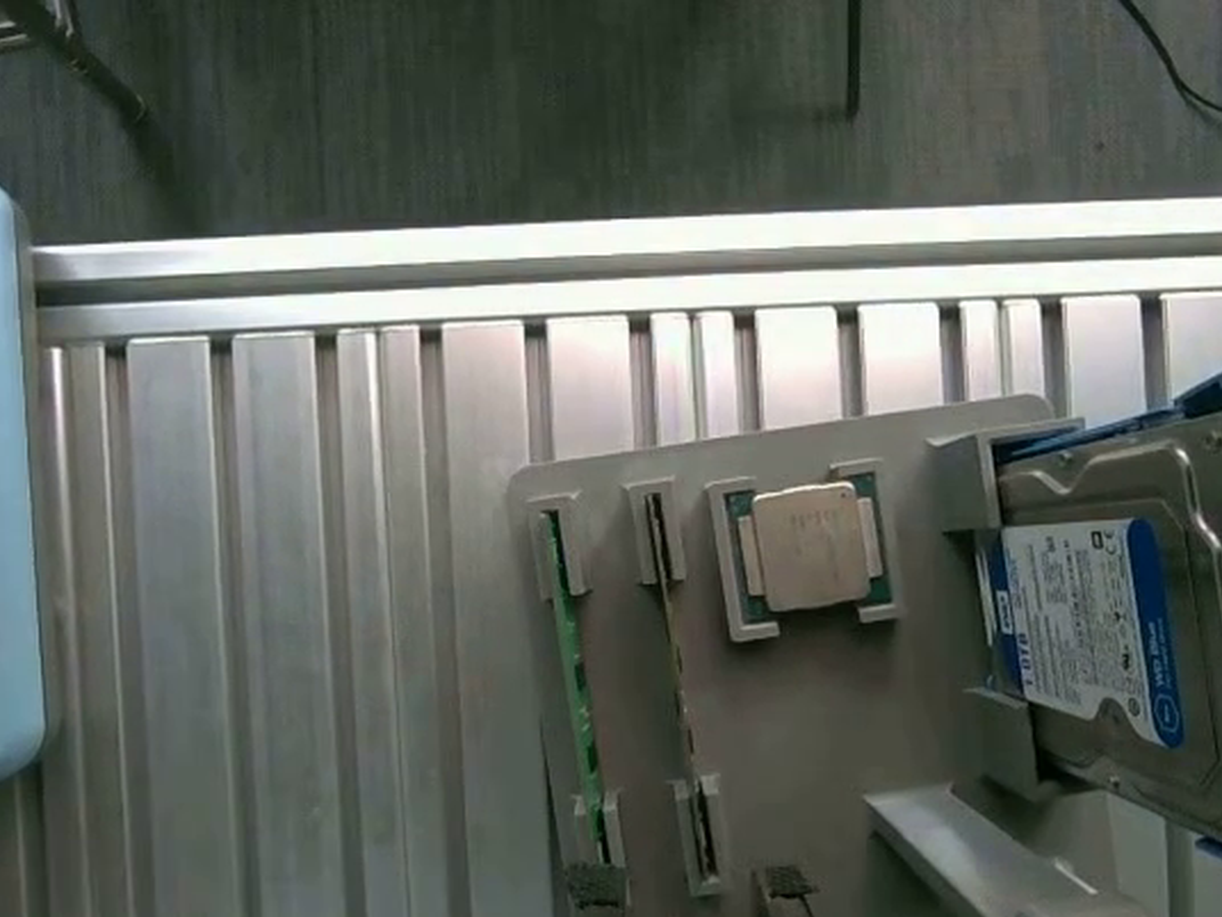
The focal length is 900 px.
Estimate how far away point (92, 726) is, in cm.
33.3
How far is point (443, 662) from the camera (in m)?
0.336
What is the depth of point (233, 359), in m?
0.334
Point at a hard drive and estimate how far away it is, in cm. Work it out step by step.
Pixel: (1172, 617)
Endpoints: (1164, 413), (1185, 827)
Apparent size = √((1185 - 1164)² + (827 - 413)²) = 415 px
Physical size ≈ 10.5 cm
Depth = focal length × physical size / apparent size = 900 × 10.5 / 415 = 22.8 cm
